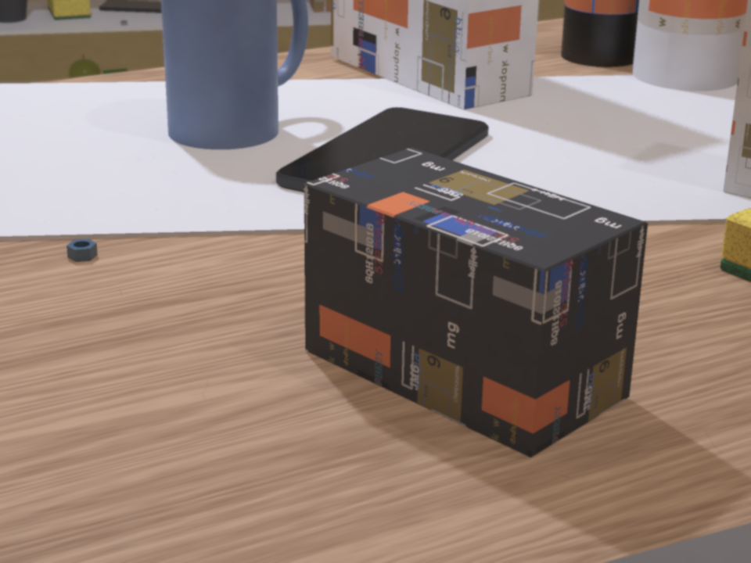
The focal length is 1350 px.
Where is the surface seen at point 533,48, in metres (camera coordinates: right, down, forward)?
(0.108, -0.158, 0.915)

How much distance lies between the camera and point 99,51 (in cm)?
449.5

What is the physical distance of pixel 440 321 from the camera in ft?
1.70

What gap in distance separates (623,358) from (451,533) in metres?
0.12

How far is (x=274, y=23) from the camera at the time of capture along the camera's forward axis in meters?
0.81

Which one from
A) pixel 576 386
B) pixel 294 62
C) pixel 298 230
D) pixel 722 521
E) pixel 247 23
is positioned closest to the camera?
pixel 722 521

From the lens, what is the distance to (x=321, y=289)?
56.4 cm

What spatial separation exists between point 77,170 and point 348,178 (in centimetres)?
27.6

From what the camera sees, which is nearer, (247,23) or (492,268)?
(492,268)

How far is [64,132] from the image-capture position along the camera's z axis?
842mm

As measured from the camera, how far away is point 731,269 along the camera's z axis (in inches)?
26.12

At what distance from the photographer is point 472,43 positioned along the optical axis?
881 mm

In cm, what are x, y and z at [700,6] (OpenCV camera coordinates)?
(22.2, -18.8, 92.2)

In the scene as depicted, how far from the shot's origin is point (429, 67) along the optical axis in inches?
36.11

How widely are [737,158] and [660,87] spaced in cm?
21.4

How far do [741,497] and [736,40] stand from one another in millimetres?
532

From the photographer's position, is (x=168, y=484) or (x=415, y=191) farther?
(x=415, y=191)
